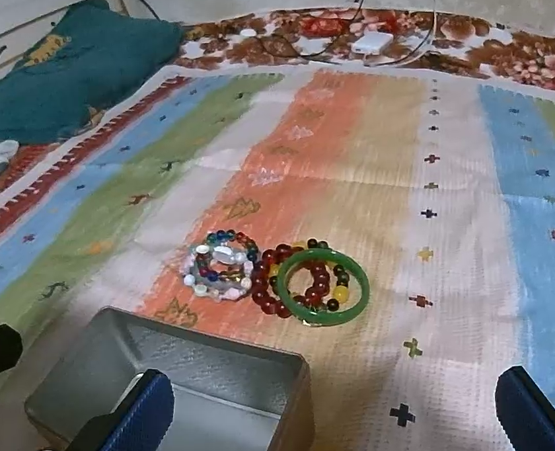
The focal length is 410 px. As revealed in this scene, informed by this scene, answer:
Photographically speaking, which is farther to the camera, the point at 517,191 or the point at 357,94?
the point at 357,94

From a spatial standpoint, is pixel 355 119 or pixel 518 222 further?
pixel 355 119

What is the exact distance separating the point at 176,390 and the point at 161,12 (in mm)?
1329

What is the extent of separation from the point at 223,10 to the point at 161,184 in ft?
3.00

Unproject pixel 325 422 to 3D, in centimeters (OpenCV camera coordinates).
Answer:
(2.7, 12.2, 23.0)

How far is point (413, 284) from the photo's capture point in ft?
1.04

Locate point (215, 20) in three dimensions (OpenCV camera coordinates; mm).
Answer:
(-216, -648, 1164)

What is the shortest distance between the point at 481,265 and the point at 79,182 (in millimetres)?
531

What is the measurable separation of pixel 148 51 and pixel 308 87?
475 millimetres

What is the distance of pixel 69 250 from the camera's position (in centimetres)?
41.3

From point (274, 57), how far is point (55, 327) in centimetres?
79.4

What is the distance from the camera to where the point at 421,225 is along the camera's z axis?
0.38m

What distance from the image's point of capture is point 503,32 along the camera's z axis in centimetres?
82.9

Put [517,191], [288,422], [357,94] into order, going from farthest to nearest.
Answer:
[357,94] → [517,191] → [288,422]

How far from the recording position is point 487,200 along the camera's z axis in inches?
15.43

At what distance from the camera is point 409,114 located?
595mm

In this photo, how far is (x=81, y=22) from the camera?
96.0 cm

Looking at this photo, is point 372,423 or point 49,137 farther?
point 49,137

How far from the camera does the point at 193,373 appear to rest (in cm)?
24.2

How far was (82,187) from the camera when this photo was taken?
1.763ft

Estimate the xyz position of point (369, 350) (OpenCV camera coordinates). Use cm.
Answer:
(6.3, 8.7, 26.9)

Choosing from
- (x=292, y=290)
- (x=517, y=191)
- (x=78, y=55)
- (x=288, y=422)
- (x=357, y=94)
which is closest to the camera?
(x=288, y=422)

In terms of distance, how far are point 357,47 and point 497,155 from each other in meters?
0.55
